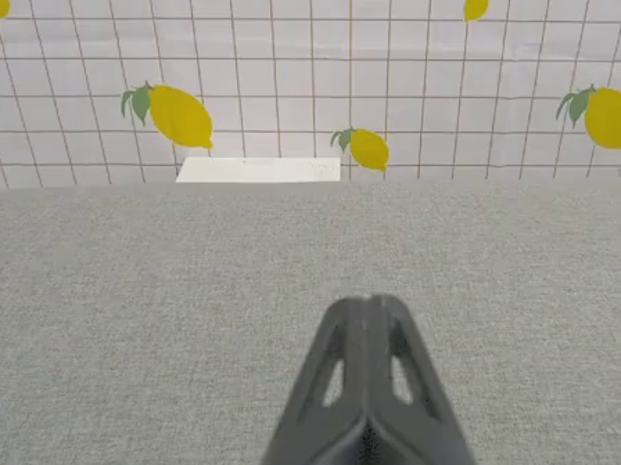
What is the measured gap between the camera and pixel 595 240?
0.348 metres

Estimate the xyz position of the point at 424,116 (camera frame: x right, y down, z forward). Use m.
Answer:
(0.139, -0.142, 0.843)

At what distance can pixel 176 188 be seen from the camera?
1.369 feet

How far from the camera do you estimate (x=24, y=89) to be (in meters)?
0.842

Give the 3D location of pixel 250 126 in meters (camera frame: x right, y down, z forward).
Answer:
(-0.075, -0.131, 0.857)

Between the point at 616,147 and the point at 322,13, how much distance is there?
1.312ft

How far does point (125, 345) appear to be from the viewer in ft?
0.941

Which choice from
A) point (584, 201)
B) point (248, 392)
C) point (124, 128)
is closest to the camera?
point (248, 392)

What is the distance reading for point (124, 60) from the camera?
2.686 feet

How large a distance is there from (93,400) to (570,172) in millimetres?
753

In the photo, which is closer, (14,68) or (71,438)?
(71,438)

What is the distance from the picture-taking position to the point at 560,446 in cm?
23.2

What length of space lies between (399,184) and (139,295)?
170 mm

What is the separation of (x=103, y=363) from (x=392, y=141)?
0.633 metres

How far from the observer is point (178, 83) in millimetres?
831

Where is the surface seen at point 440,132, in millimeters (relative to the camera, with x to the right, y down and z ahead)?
(159, -125, 852)

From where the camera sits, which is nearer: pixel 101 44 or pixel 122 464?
pixel 122 464

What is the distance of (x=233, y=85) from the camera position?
83.1cm

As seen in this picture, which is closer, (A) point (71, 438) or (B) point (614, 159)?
(A) point (71, 438)

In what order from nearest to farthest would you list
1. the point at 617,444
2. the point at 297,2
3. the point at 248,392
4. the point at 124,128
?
1. the point at 617,444
2. the point at 248,392
3. the point at 297,2
4. the point at 124,128

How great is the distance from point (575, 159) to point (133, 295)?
0.693 m

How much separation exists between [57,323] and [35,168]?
65.3cm

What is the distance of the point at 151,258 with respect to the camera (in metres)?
0.345
